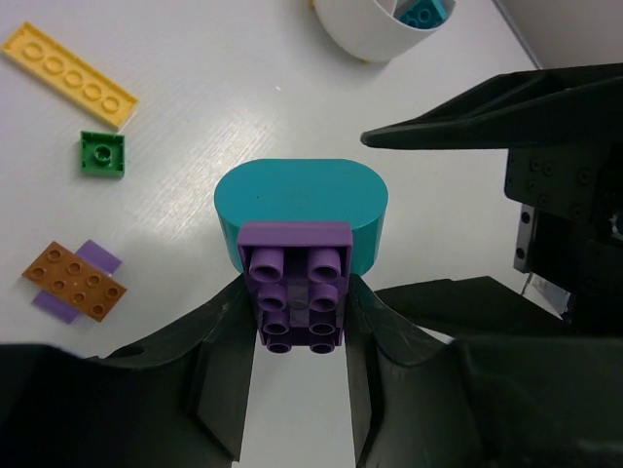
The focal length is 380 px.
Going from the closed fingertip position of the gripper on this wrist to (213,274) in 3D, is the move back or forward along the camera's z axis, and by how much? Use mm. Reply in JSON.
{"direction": "forward", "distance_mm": 209}

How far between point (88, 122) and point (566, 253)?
35.5cm

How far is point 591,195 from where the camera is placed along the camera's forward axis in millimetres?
147

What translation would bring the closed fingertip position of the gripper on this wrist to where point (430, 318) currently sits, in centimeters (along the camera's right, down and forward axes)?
(5.9, 2.0, 2.3)

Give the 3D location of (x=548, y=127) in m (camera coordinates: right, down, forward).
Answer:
(0.078, -0.037, 0.125)

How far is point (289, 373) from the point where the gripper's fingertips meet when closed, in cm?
26.8

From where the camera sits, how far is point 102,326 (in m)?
0.312

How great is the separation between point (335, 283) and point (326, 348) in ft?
0.127

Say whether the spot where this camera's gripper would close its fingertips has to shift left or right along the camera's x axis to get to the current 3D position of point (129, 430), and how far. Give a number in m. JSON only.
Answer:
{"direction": "left", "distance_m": 0.021}

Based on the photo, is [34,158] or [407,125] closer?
[407,125]

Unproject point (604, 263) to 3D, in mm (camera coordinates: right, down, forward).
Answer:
(114, 10, 147)

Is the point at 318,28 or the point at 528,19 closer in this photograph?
the point at 318,28

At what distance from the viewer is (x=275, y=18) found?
1.332 feet

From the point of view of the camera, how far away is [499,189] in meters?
0.565

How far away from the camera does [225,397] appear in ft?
0.320

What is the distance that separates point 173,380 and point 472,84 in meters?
0.604

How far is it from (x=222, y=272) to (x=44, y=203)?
154 mm

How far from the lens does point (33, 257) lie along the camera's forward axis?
0.293 m

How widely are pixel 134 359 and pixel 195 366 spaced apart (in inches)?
0.48

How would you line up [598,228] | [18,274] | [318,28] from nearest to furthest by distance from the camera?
[598,228], [18,274], [318,28]

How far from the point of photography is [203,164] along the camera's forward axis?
360 millimetres

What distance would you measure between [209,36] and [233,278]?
23.8 centimetres

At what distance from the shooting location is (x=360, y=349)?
0.291 ft

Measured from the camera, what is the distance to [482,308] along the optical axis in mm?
176

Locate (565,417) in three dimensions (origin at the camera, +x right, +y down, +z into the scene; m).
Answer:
(0.020, 0.014, 0.030)

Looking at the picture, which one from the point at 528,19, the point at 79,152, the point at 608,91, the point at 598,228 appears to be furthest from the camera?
the point at 528,19

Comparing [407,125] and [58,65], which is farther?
[58,65]
